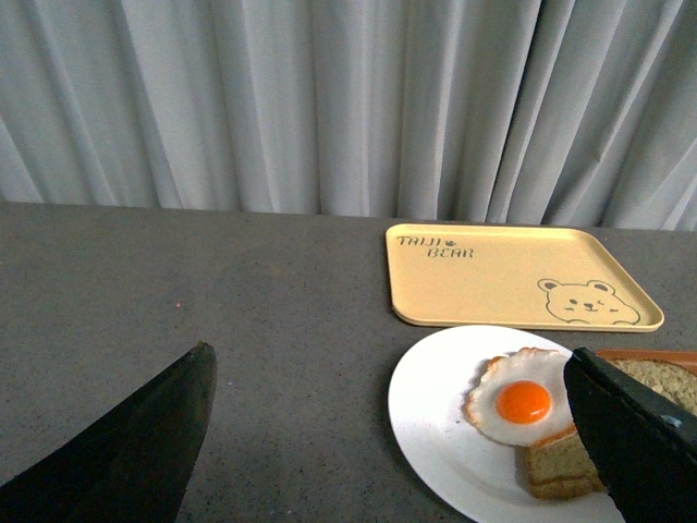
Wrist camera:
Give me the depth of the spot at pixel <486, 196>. 66.8 cm
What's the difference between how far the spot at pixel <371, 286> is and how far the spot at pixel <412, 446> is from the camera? 22.1 cm
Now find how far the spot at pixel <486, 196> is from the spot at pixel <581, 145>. 15.1 cm
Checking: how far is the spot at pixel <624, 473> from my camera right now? 8.0 cm
